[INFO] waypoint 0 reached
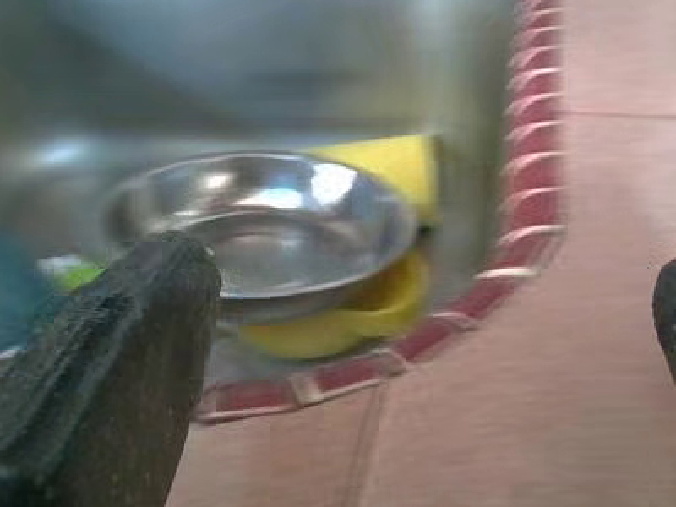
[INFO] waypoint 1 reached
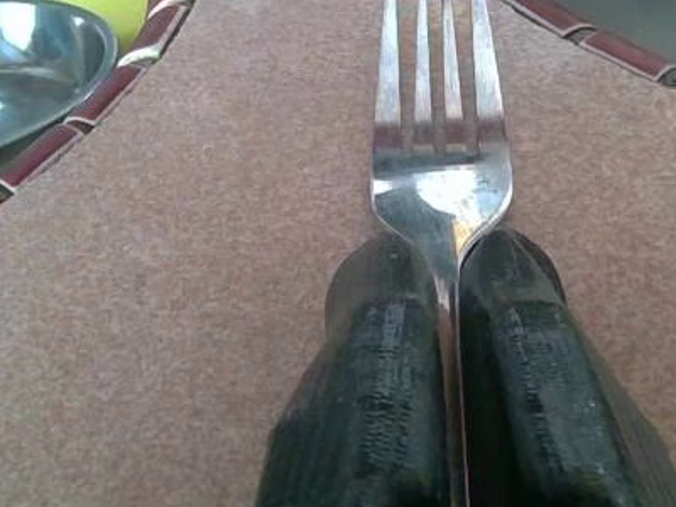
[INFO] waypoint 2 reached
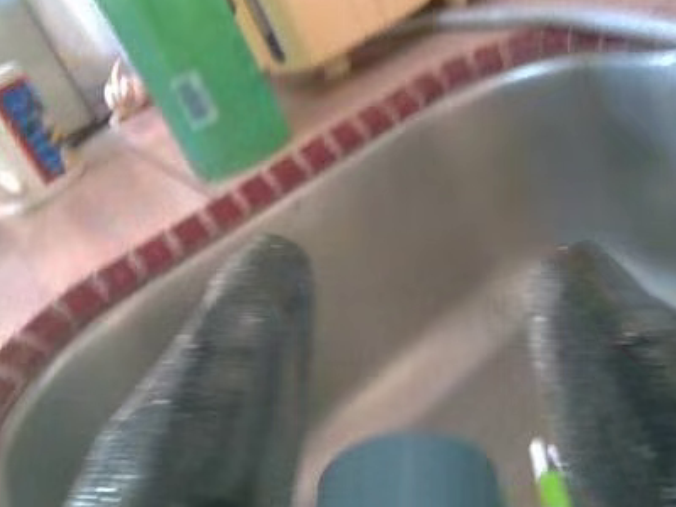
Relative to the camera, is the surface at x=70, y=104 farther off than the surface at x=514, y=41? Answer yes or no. yes
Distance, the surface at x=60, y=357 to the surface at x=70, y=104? about 47.2 centimeters
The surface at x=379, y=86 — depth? about 39.4 centimeters
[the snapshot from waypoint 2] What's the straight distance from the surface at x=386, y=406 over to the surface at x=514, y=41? about 21.4 centimeters
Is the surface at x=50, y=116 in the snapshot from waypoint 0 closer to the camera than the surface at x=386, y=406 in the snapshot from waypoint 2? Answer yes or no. no
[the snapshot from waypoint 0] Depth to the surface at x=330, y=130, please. about 47.5 centimeters
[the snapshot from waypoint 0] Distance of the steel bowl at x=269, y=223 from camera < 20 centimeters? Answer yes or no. no
